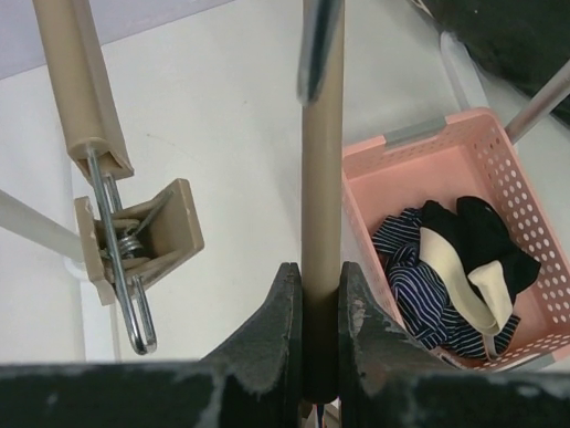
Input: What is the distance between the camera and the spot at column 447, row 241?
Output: 0.509 metres
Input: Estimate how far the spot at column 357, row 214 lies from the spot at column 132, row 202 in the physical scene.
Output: 0.277 metres
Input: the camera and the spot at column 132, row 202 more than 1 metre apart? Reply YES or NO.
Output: NO
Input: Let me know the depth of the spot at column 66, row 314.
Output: 0.562 metres
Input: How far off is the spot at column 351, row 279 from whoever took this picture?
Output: 0.122 metres
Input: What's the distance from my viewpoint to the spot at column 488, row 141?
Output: 0.577 metres
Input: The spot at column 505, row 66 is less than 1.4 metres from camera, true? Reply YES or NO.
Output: YES
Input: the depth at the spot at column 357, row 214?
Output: 0.518 metres
